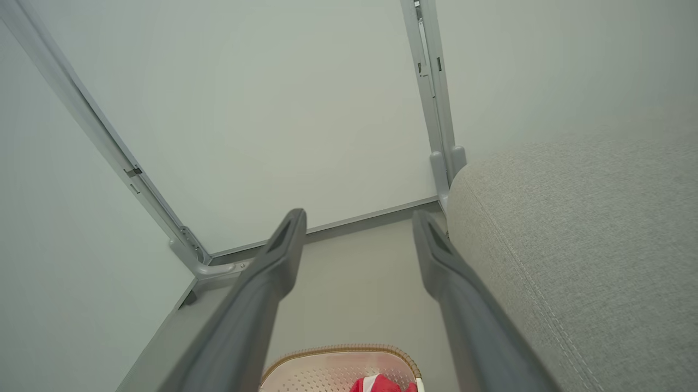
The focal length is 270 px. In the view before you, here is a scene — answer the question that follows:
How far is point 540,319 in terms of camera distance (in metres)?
0.25

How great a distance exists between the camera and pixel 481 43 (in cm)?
68.5

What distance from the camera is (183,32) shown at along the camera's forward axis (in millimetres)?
706

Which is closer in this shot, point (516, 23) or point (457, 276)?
point (457, 276)

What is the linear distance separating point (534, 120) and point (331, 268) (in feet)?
2.52

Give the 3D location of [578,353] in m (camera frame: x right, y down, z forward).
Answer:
(0.188, 0.129, 0.210)

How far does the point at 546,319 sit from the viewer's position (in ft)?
0.80

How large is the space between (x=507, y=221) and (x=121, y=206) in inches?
38.56

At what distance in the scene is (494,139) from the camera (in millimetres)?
801

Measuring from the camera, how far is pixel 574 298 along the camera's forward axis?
0.771ft

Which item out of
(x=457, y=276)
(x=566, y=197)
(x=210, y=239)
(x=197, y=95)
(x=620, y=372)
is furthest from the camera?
(x=210, y=239)

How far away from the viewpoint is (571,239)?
0.28 m

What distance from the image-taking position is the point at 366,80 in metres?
0.75

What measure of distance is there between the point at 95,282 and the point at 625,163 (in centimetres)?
108.4

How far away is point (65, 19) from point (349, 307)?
1128 millimetres

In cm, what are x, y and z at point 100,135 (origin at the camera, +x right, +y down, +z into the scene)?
(-74.3, -18.4, 78.1)

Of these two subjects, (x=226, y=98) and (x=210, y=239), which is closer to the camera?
(x=226, y=98)

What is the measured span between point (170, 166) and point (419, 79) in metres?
0.85

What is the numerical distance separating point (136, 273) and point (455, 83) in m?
1.07

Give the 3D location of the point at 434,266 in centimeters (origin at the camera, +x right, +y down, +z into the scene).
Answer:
(2.8, 2.3, 8.7)

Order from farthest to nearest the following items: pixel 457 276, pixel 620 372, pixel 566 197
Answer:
pixel 566 197
pixel 620 372
pixel 457 276

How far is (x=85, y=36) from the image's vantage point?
71.2 centimetres

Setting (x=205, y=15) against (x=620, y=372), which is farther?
(x=205, y=15)
